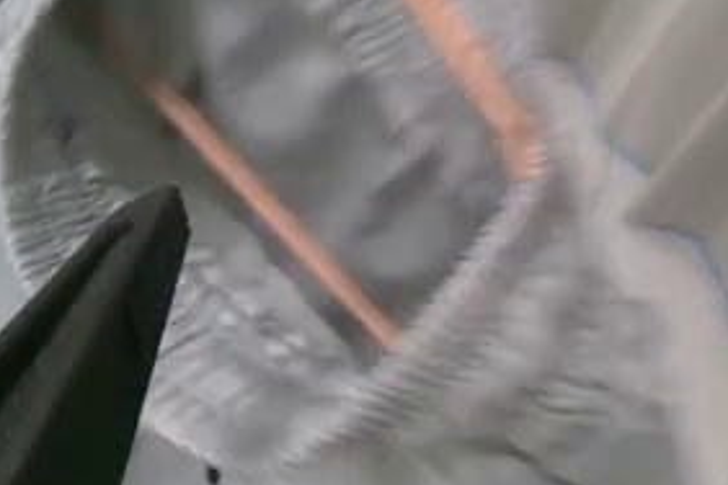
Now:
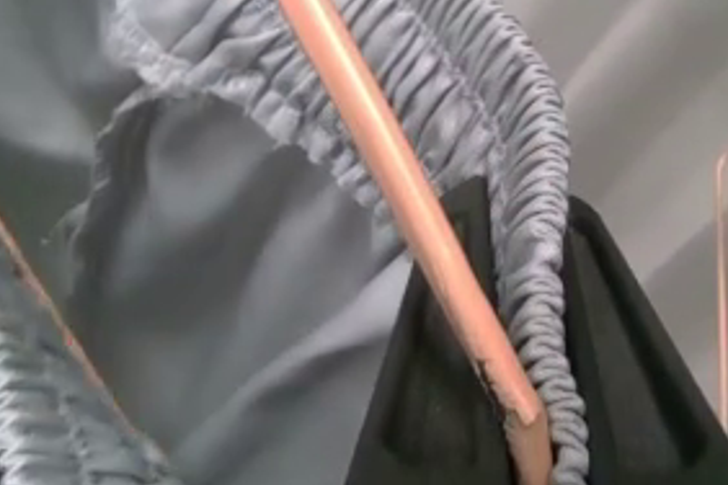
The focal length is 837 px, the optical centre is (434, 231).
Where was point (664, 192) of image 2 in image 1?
out of view
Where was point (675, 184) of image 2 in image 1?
out of view
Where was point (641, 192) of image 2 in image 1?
out of view
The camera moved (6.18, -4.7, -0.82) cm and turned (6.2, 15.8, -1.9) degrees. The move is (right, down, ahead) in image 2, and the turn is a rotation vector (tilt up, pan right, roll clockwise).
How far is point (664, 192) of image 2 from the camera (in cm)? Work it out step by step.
Match in image 1: out of view, so can't triangulate
Depth by eye ≈ 110.4 cm
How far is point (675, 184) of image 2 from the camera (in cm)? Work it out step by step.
Match in image 1: out of view, so can't triangulate
Depth by eye ≈ 108.8 cm
